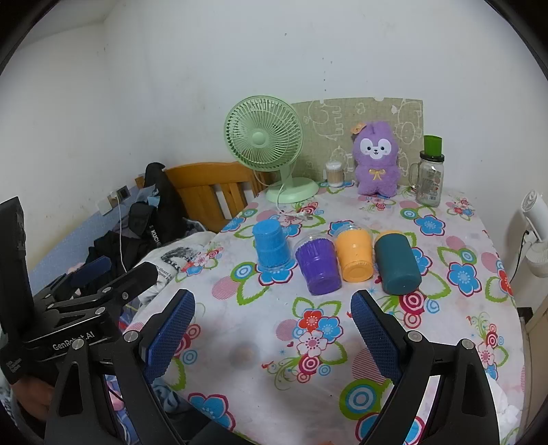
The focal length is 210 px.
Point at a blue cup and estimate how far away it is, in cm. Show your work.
Position in the image: (271, 243)
Endpoints: (266, 219), (276, 267)
Apparent span = √((276 − 266)² + (267 − 219)²) = 49 px
Real span ≈ 9.3 cm
Depth = focal length × real span ÷ apparent span = 210 × 9.3 ÷ 49 = 39.9 cm
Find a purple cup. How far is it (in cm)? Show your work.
Position in the image: (314, 252)
Endpoints: (301, 271), (336, 257)
Apparent span = √((336 − 301)² + (271 − 257)²) = 38 px
Real span ≈ 5.9 cm
Depth = focal length × real span ÷ apparent span = 210 × 5.9 ÷ 38 = 32.6 cm
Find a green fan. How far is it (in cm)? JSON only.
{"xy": [263, 128], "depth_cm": 47.8}
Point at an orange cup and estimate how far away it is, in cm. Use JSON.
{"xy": [352, 240], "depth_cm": 33.0}
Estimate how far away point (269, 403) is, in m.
0.196
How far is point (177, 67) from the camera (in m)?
0.630
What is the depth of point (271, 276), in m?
0.391
